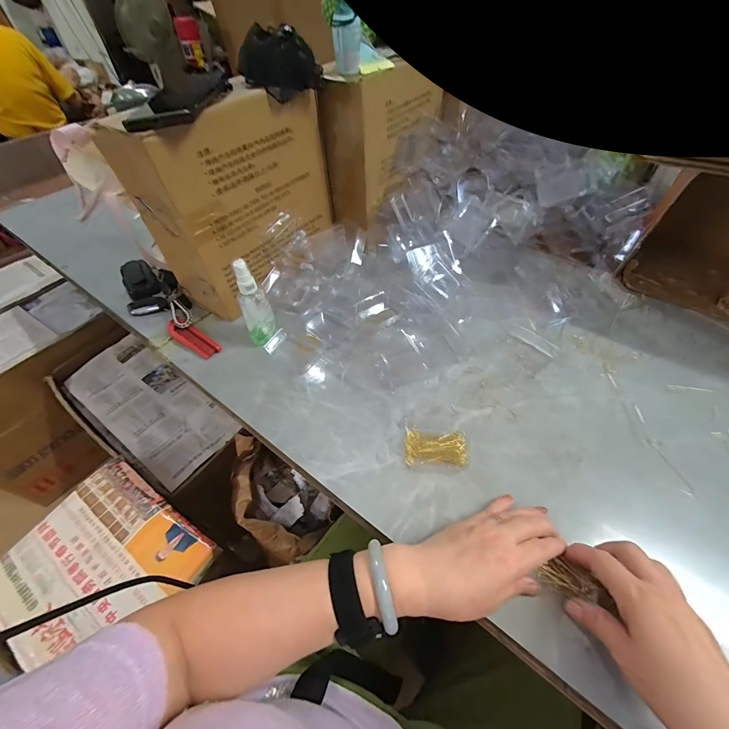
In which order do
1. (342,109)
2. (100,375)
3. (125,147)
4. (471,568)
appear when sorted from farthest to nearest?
(100,375), (342,109), (125,147), (471,568)

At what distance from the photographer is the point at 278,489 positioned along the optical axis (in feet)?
2.25

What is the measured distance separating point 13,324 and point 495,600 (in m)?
1.47

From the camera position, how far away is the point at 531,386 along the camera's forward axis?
1.483 ft

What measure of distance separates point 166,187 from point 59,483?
3.936ft

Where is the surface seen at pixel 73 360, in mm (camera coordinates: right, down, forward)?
(-867, -13, 987)

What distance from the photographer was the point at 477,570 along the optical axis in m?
0.27

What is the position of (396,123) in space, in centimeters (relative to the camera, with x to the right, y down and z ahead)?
(5.7, -42.2, 57.9)

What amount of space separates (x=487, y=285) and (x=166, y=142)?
0.50 m

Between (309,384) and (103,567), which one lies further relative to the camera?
(103,567)

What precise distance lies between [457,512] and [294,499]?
0.40m

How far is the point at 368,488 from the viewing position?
0.37m

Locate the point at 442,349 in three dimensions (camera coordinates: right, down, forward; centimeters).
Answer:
(11.6, -2.2, 49.6)

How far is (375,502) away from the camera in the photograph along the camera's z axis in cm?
36.3

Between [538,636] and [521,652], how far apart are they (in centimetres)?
2.0

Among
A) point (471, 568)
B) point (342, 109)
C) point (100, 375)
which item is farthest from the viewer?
point (100, 375)

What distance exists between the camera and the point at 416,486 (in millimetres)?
370

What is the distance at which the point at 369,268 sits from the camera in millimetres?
615

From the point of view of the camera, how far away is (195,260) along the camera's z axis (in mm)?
477

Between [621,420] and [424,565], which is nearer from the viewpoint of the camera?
[424,565]

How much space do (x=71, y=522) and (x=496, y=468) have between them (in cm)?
77.6

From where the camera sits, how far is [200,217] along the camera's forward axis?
1.467 ft
